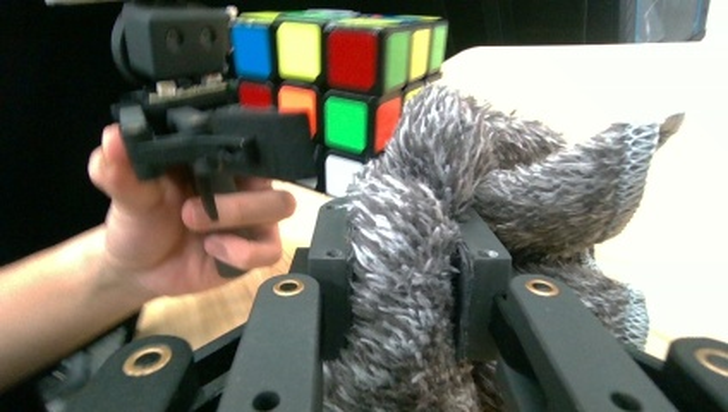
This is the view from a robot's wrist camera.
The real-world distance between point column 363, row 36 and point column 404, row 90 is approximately 23 millimetres.
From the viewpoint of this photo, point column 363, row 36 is 98 millimetres away.
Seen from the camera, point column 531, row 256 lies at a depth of 104 millimetres.
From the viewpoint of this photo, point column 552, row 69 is 455 millimetres away.
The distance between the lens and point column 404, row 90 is 116 millimetres.
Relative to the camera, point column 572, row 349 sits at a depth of 55 millimetres.
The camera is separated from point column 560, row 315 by 62 millimetres.
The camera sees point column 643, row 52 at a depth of 404 millimetres.
